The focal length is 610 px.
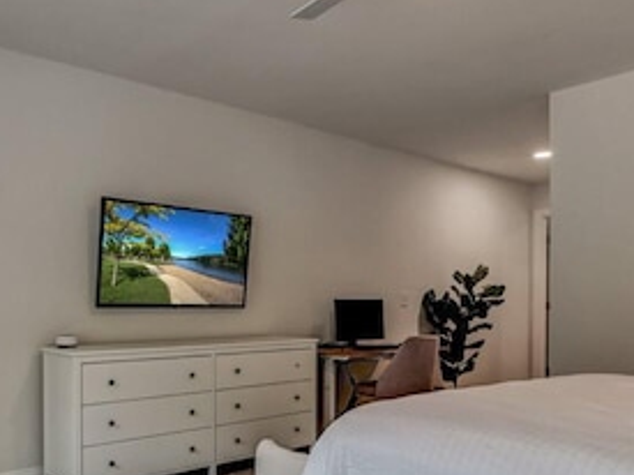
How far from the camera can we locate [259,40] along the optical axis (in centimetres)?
319

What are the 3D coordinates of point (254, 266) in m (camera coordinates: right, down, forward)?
(-0.46, 0.22, 4.27)

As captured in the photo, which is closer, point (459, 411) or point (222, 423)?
point (459, 411)

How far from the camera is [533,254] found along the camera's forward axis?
6.83m

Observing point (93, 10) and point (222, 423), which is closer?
point (93, 10)

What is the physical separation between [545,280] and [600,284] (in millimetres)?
3006

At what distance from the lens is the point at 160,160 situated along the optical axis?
3.76m

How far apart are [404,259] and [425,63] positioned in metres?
2.24

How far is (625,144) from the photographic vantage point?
3.85m

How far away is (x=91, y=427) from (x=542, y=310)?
5.38 m

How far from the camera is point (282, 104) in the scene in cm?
420

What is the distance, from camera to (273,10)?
2886mm

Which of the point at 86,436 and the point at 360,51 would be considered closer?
the point at 86,436

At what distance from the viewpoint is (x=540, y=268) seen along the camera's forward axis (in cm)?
681

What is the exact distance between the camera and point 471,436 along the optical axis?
4.39 ft

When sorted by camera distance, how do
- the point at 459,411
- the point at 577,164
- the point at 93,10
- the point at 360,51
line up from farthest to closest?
the point at 577,164 → the point at 360,51 → the point at 93,10 → the point at 459,411

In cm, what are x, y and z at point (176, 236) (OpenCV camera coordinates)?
(-88, 1, 372)

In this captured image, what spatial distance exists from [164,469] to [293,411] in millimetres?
987

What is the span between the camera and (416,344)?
3.80 metres

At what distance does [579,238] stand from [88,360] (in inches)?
117

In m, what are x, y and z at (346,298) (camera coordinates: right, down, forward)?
(0.21, 0.51, 4.94)

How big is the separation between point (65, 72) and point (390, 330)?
3290 millimetres

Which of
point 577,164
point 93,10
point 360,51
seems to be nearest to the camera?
point 93,10
